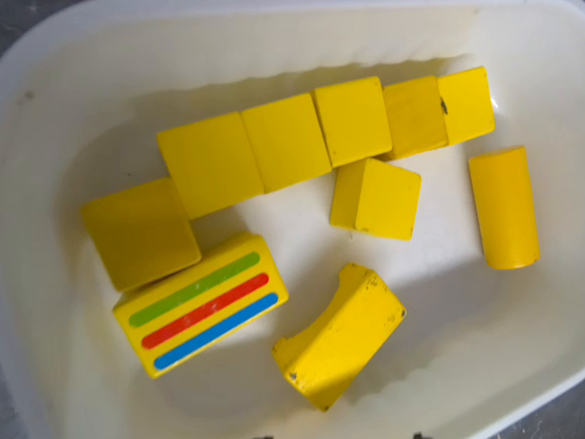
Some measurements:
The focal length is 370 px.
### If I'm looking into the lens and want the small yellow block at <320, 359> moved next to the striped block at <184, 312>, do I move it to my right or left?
Right.

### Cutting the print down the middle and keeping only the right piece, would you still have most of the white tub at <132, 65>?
No.

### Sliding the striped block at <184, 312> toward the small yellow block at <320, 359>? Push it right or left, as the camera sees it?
Right.

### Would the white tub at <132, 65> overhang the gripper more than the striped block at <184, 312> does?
Yes.

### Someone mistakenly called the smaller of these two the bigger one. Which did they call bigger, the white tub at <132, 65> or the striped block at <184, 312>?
The striped block.

